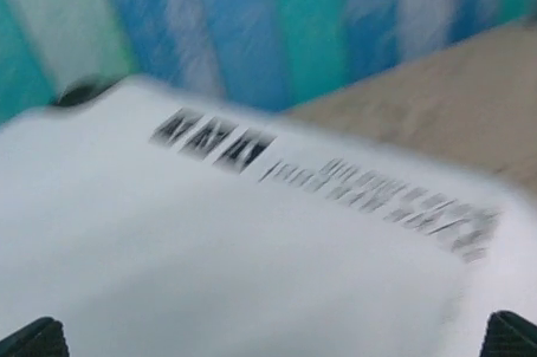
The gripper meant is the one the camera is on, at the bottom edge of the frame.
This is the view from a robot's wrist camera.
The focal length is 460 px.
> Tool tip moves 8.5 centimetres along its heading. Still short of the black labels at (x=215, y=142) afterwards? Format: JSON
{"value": true}
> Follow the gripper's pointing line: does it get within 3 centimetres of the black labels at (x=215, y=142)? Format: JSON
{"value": false}
